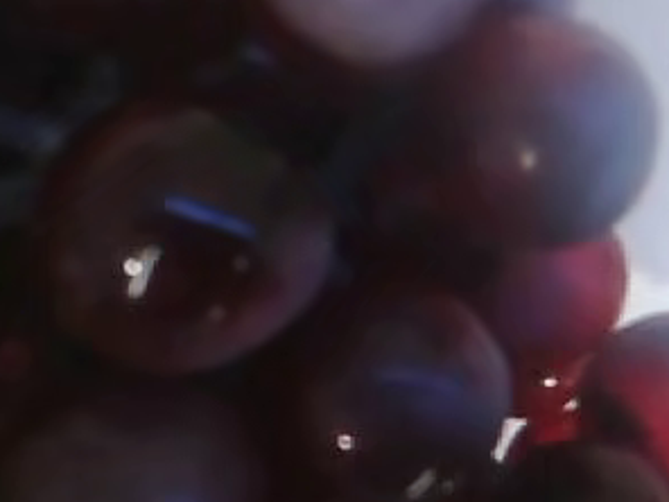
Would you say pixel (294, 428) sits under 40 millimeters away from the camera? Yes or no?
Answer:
No
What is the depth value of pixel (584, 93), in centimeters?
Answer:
7 centimeters
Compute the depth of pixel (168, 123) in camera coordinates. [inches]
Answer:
3 inches
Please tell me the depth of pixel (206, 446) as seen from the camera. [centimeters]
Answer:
7 centimeters
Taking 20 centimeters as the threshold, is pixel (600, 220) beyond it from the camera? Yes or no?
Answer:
No
